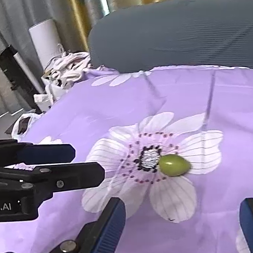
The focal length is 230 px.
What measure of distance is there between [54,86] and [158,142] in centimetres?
63.6

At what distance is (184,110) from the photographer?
43.8 centimetres

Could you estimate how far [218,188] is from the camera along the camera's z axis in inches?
10.49

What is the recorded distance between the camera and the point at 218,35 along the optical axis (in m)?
0.58

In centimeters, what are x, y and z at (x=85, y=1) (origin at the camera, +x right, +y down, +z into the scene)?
(-26.3, -67.4, 108.0)

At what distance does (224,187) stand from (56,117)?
49.2 centimetres

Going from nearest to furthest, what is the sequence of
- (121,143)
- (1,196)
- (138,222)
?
(1,196) < (138,222) < (121,143)

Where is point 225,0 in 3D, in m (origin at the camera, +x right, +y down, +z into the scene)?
(0.278, -0.402, 0.571)

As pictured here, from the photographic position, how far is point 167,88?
54.9cm

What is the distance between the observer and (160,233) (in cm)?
25.5

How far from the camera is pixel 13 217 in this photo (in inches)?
4.00

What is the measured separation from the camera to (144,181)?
0.34 meters

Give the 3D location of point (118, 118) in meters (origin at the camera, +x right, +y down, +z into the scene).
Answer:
(-0.017, -0.017, 0.498)

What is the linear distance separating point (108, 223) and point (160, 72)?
1.961ft

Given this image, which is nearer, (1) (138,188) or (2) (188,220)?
(2) (188,220)

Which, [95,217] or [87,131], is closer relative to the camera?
[95,217]

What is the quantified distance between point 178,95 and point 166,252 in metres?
0.36

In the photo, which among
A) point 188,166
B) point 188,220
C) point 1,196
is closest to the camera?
point 1,196

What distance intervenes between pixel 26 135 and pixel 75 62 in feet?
1.33

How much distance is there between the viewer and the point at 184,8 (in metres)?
0.63

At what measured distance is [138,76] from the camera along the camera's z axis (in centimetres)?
65.1

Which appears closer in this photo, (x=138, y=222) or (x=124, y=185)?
(x=138, y=222)

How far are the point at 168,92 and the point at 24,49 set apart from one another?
139.3 centimetres
